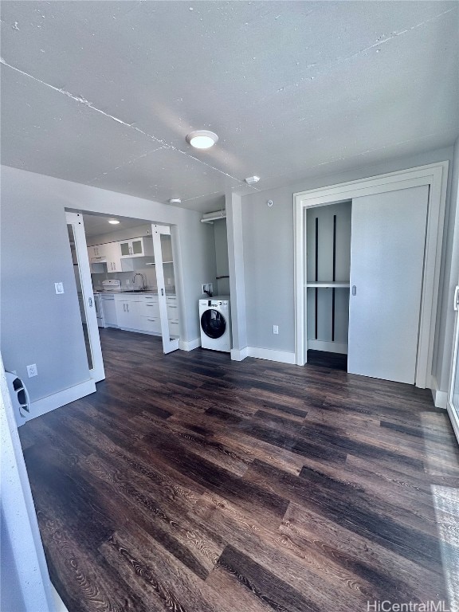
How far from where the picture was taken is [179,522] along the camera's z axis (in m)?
1.28

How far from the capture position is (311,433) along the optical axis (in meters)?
1.90

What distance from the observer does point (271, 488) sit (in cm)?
145

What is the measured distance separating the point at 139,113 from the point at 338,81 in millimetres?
1143

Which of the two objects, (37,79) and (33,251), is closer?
(37,79)

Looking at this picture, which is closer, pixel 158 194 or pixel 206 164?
pixel 206 164

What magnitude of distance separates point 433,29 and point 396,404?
2516 millimetres

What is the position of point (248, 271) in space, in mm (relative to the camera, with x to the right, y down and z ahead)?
(271, -502, 3453)

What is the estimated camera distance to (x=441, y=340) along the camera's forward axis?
2.20 metres

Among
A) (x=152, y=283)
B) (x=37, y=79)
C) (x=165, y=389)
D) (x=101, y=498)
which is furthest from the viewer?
(x=152, y=283)

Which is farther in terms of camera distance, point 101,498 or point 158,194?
point 158,194

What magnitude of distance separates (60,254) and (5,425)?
225 centimetres

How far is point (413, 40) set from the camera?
108 centimetres

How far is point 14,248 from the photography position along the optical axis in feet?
7.12

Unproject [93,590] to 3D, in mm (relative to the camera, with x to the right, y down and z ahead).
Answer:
(-582, 1221, 1022)

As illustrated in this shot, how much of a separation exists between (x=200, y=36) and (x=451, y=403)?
2.95m

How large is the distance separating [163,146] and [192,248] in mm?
2238

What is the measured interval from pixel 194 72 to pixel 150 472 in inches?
92.3

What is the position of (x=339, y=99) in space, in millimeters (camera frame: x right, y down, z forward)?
(650, -1226, 1414)

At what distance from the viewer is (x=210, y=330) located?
3959 mm

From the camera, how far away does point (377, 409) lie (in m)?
2.17

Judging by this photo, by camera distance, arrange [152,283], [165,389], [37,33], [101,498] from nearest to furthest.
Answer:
1. [37,33]
2. [101,498]
3. [165,389]
4. [152,283]

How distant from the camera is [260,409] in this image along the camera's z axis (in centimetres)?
225
